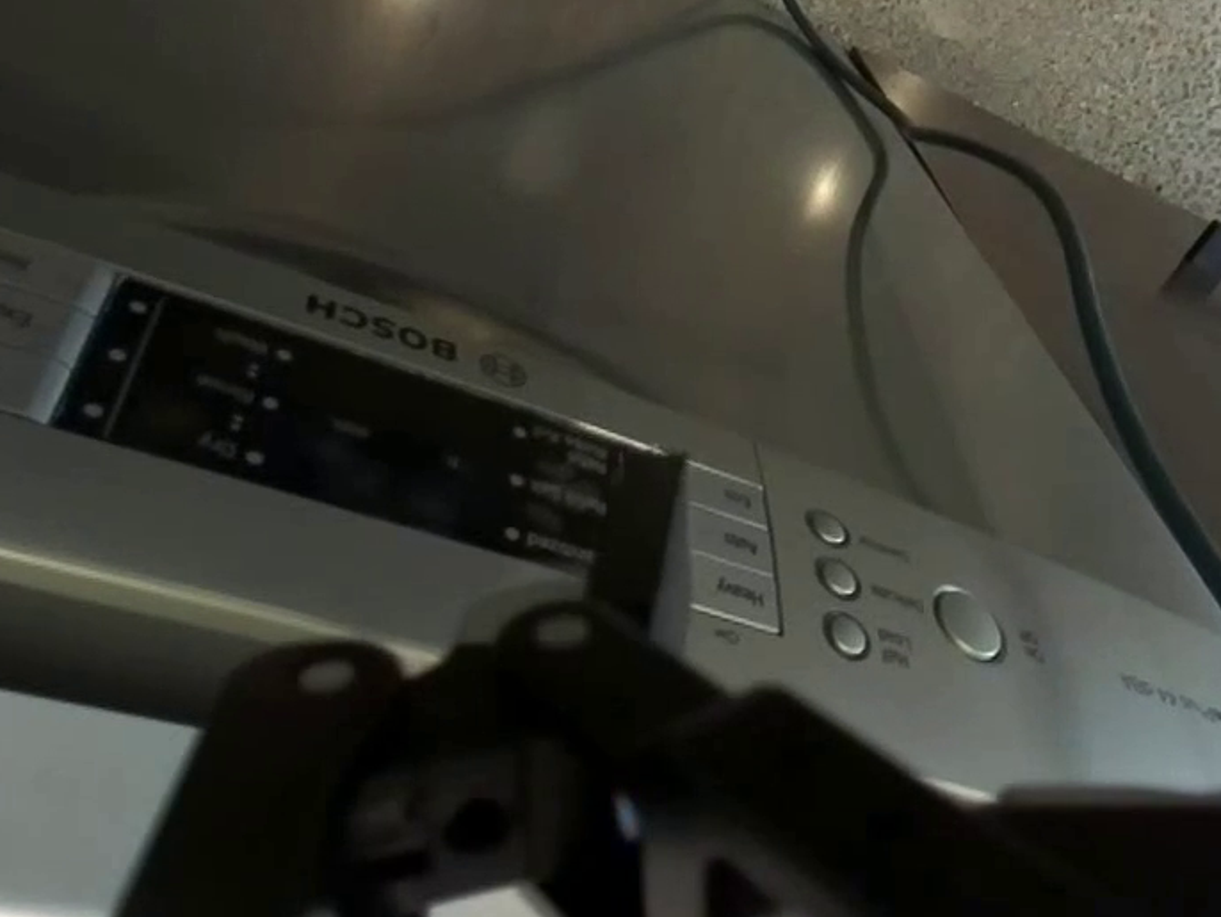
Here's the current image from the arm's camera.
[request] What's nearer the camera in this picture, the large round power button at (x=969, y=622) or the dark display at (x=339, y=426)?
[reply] The closer one is the dark display.
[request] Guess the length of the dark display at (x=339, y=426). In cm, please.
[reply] About 10.7 cm.
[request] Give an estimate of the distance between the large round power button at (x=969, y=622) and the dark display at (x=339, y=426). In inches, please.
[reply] It comes to 6.4 in.
